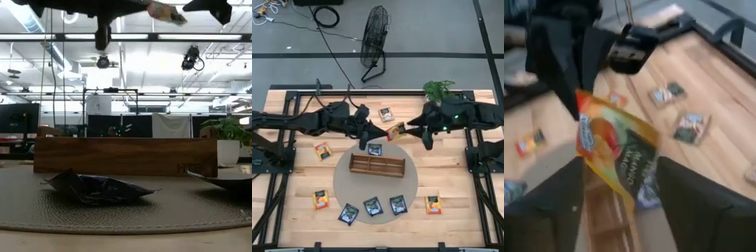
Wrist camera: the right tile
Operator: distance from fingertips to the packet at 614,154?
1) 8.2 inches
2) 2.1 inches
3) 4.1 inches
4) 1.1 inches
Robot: 4)
